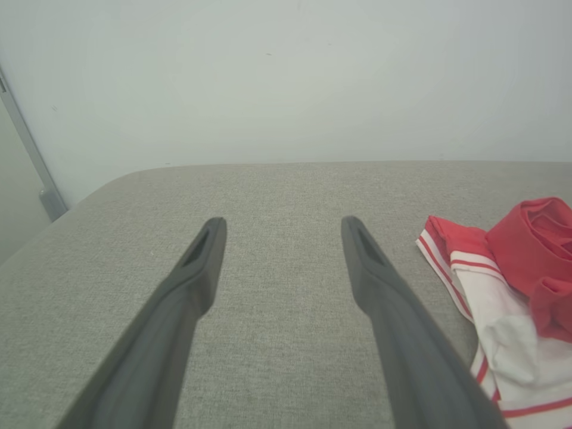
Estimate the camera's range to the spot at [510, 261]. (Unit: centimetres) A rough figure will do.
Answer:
20cm
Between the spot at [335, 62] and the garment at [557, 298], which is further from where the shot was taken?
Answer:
the spot at [335, 62]
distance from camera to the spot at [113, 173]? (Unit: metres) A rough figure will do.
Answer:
0.75m
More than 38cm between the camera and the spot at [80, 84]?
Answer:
yes
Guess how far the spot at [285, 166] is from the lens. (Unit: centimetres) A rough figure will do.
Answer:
49cm
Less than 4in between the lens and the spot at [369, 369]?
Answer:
no
